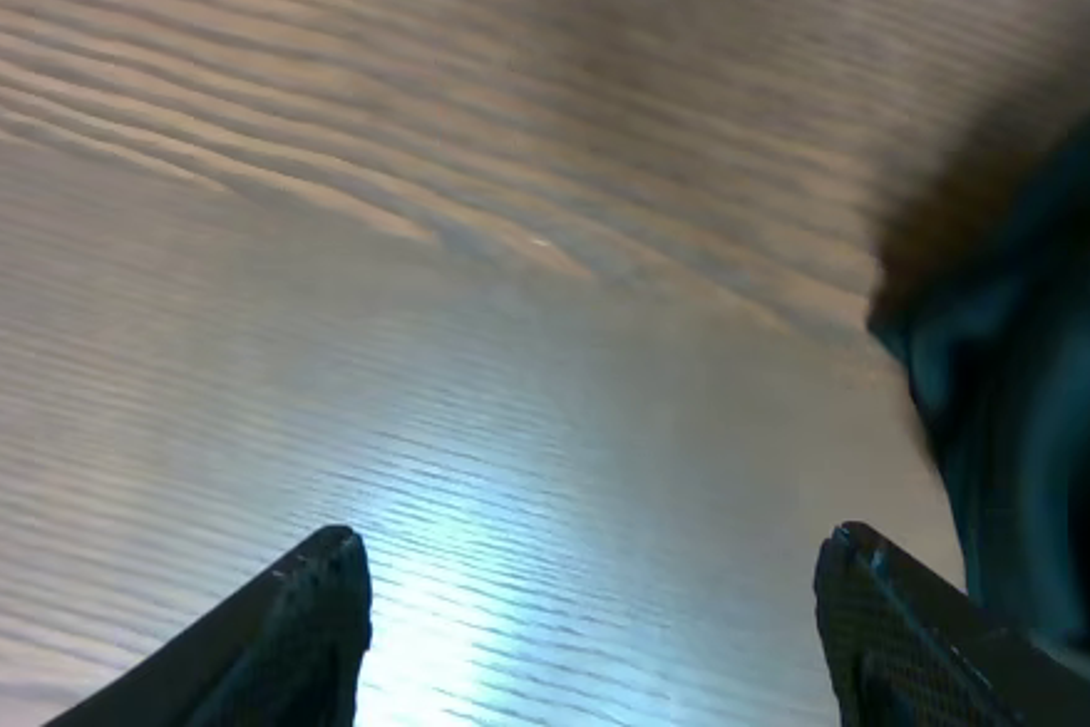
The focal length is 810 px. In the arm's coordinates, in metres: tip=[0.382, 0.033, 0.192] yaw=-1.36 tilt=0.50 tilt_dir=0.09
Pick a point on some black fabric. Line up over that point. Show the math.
Black fabric: at (1068, 455)
Spot straight below the gripper: (555, 397)
Error right in the image ≈ 0.148 m
Error up in the image ≈ -0.009 m
Image right, in the arm's axes = (cos(yaw), sin(yaw)) = (cos(-1.36), sin(-1.36)) = (0.209, -0.978)
Image up, in the arm's axes = (-sin(yaw), cos(yaw)) = (0.978, 0.209)
Move = error right × image right + error up × image up = 0.148 × (0.209, -0.978) + (-0.009) × (0.978, 0.209) = (0.022, -0.147) m
New position = tip + move = (0.382, 0.033) + (0.022, -0.147) = (0.404, -0.114) m
Distance to move = √(0.022² + (-0.147)²) = 0.149 m
Lined up before moving (within 0.02 m)? 0.149 ≥ 0.02, so no
